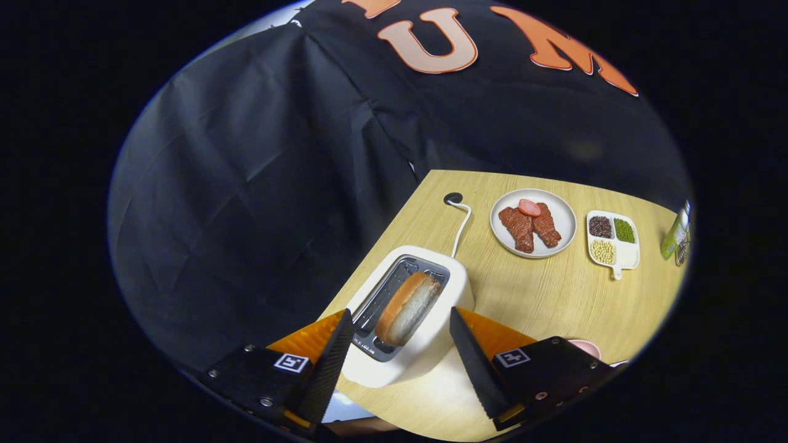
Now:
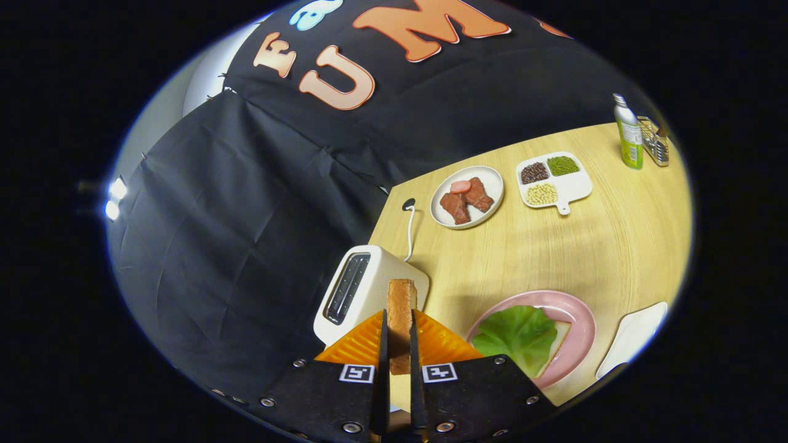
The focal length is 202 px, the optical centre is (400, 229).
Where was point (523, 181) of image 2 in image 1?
[591, 231]
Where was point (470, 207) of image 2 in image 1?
[535, 235]
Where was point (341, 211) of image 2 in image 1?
[357, 175]
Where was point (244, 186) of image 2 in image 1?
[259, 114]
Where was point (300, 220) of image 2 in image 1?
[308, 172]
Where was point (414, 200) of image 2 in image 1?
[460, 197]
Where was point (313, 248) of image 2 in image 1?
[310, 209]
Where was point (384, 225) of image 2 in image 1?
[415, 211]
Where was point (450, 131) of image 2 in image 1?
[525, 140]
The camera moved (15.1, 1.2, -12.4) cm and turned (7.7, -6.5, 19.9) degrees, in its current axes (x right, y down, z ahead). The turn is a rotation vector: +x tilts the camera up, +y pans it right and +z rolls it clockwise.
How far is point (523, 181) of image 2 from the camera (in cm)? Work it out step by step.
Same point in image 1: (591, 231)
Lens distortion: too large to triangulate
Depth ~ 37.2 cm
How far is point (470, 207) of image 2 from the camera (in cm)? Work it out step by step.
Same point in image 1: (535, 235)
Lens distortion: too large to triangulate
Depth ~ 45.4 cm
